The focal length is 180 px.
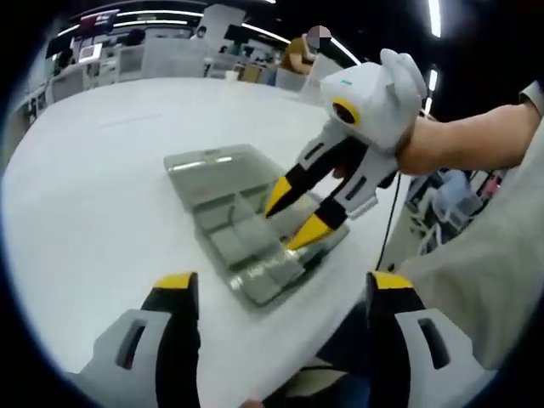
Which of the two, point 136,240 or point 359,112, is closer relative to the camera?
point 359,112

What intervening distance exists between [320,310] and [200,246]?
0.159 meters

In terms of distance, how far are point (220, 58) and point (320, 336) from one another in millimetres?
3338

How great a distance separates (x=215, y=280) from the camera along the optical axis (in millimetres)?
168

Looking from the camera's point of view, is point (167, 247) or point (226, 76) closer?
point (167, 247)

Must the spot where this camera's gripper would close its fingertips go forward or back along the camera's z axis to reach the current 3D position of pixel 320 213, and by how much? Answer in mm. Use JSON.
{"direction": "forward", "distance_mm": 40}

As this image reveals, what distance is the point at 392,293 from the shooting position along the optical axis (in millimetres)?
76

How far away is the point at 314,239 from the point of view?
16.6 centimetres

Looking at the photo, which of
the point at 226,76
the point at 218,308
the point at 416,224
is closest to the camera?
the point at 218,308

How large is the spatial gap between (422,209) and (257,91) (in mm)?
2700

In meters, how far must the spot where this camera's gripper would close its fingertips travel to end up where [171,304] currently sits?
0.081

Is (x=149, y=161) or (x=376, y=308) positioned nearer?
(x=376, y=308)

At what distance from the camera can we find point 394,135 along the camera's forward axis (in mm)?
109

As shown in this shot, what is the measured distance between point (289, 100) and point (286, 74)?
22.82 inches

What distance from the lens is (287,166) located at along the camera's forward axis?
380 mm

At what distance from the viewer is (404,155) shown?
141mm

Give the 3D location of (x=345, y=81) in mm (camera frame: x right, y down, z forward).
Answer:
(46, -82, 102)

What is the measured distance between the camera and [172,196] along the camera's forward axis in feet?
0.722

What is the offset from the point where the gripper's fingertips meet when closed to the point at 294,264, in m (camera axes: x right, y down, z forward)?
(0.016, 0.011, 0.036)

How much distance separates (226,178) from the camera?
265 millimetres

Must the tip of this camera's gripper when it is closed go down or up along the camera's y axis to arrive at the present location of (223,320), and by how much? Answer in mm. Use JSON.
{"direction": "down", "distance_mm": 69}

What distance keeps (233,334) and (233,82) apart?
44.01 inches

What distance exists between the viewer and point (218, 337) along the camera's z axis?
4.93 inches

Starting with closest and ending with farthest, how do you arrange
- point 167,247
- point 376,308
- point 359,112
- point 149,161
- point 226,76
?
point 376,308, point 359,112, point 167,247, point 149,161, point 226,76

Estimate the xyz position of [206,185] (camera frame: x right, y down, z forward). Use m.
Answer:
(-0.103, -0.017, 0.236)

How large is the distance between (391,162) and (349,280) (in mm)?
174

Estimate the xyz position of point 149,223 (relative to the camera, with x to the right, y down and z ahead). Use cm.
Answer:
(-16.1, 3.1, 17.8)
